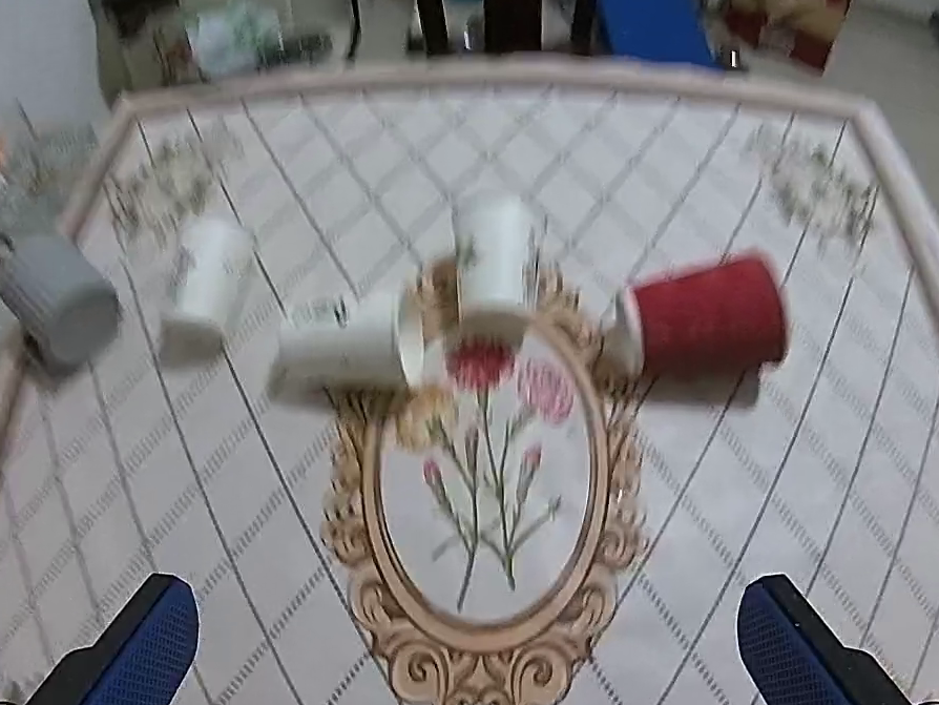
To look directly at the red cup @ (x=714, y=318), should a person facing the camera head-on turn left or right? Return JSON.
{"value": "left"}
To reach the white paper cup @ (x=335, y=341) starting at the red cup @ (x=714, y=318), which would be the wrong way to move in the image, left or right? Return JSON.
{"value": "right"}
